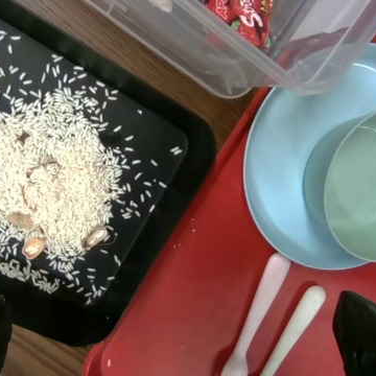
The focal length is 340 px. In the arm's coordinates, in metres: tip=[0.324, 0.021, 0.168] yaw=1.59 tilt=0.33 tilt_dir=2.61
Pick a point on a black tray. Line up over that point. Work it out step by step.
Black tray: pixel (151, 136)
Spot straight below the gripper: (131, 193)
Error right in the image ≈ 0.016 m
Error up in the image ≈ 0.044 m
Image right, in the arm's axes = (cos(yaw), sin(yaw)) = (cos(1.59), sin(1.59)) = (-0.019, 1.000)
Image up, in the arm's axes = (-sin(yaw), cos(yaw)) = (-1.000, -0.019)
Move = error right × image right + error up × image up = 0.016 × (-0.019, 1.000) + 0.044 × (-1.000, -0.019) = (-0.044, 0.015) m
Target = tip + move = (0.324, 0.021) + (-0.044, 0.015) = (0.280, 0.036) m
Length of the move = √((-0.044)² + 0.015²) = 0.046 m
Lined up before the move (within 0.02 m)? 0.046 ≥ 0.02, so no
